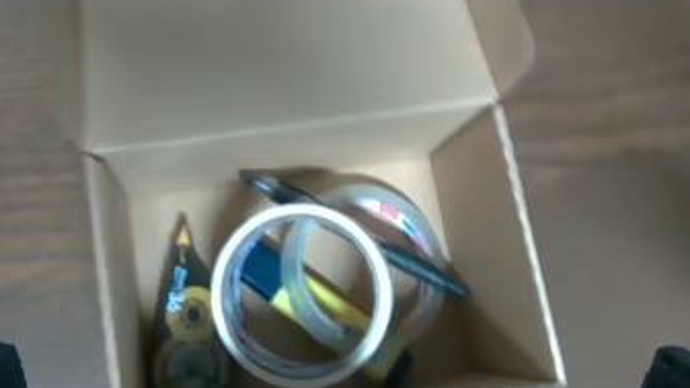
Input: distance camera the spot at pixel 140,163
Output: Depth: 0.306 metres.
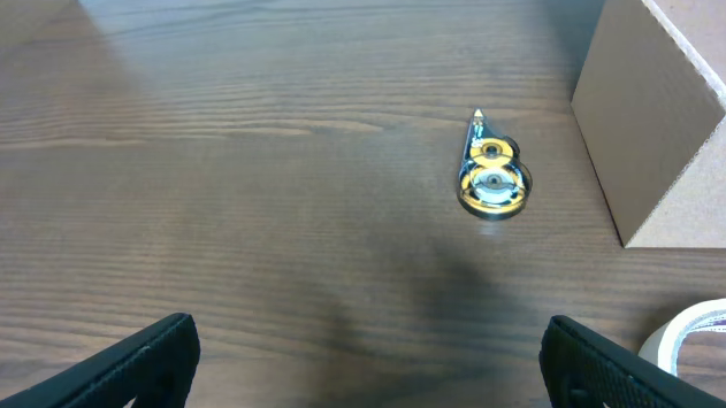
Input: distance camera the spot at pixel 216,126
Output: Depth: 0.340 metres.
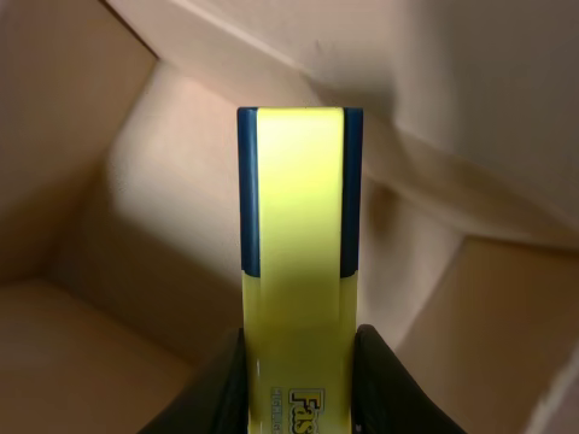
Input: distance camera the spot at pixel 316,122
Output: Depth: 0.073 metres.
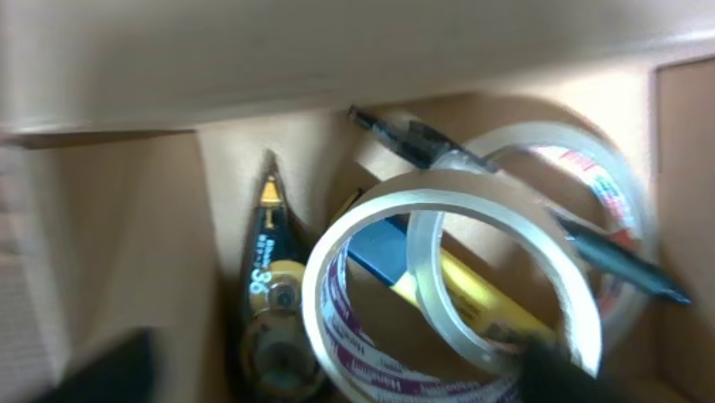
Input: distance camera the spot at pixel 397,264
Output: Depth: 0.177 metres.
